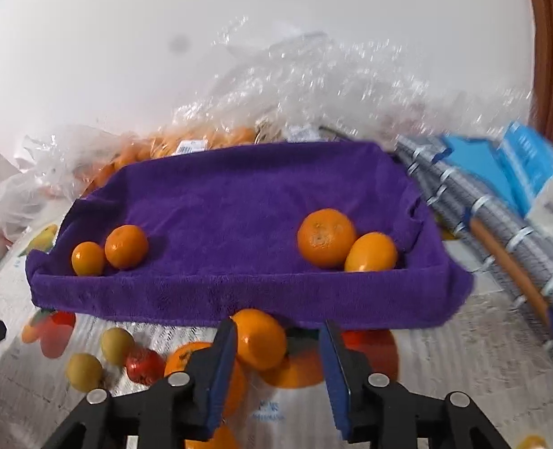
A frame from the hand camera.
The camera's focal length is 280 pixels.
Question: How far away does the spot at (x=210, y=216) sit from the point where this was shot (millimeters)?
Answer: 266

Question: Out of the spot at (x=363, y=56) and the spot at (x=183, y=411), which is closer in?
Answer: spot at (x=183, y=411)

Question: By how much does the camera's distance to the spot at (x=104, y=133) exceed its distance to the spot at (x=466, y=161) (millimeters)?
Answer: 123

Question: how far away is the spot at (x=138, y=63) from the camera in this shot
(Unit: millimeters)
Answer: 387

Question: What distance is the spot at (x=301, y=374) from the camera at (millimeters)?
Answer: 139

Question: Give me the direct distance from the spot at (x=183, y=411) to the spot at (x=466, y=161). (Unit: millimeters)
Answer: 307

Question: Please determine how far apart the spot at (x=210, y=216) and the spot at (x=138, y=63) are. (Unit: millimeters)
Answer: 355

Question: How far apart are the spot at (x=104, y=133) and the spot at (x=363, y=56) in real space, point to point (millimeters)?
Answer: 411

